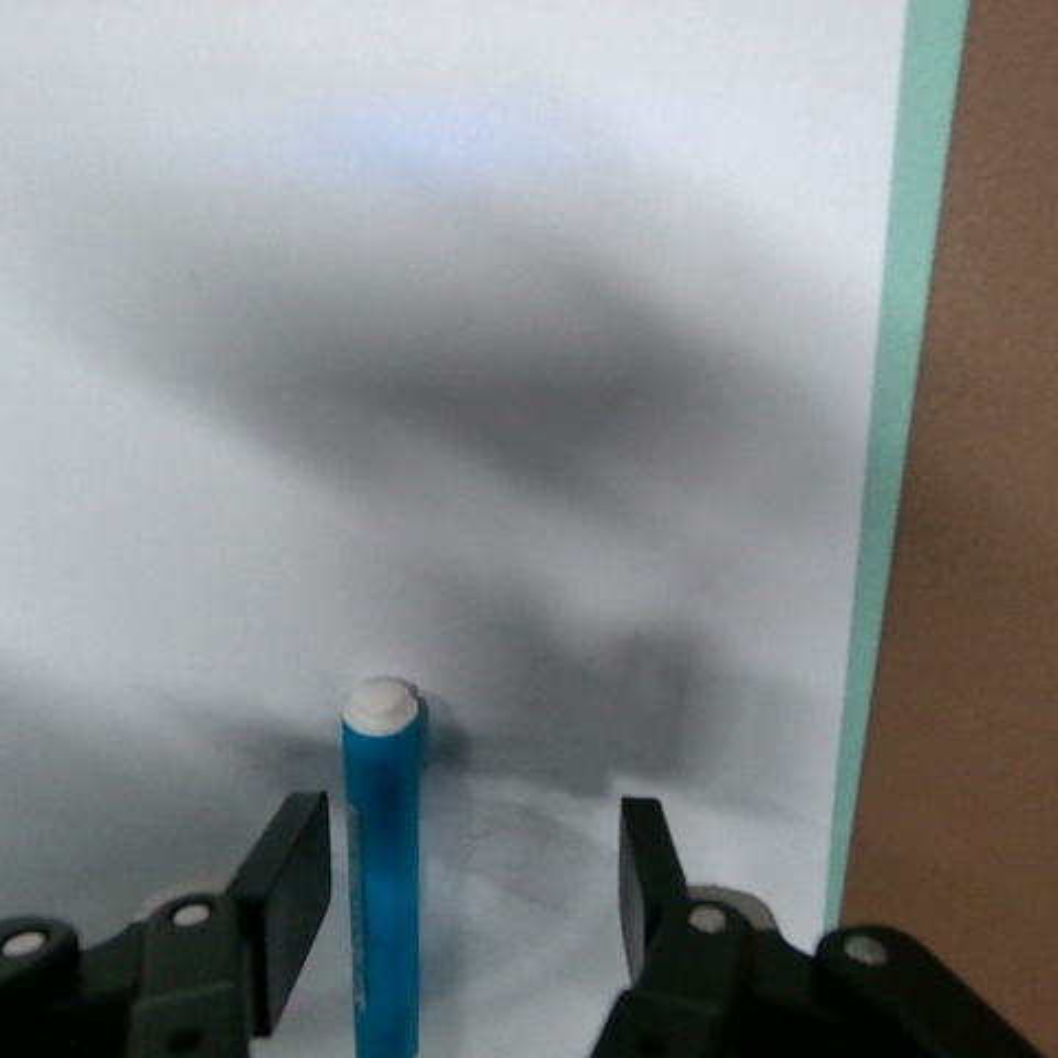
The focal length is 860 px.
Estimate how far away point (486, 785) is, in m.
0.19
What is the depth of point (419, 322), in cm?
15.7
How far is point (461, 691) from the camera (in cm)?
18.0
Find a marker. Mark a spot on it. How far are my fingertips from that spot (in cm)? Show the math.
Where the fingertips would meet: pixel (478, 843), depth ≈ 16.4 cm
Marker: pixel (384, 884), depth ≈ 18.2 cm
Forward = object depth - fingertip depth = 18.2 - 16.4 = 1.8 cm
Right of the fingertips ≈ -2.1 cm
Down from the fingertips ≈ 1.6 cm
Straight-line distance = √(forward² + right² + down²) = √(1.8² + (-2.1)² + 1.6²) = 3.2 cm
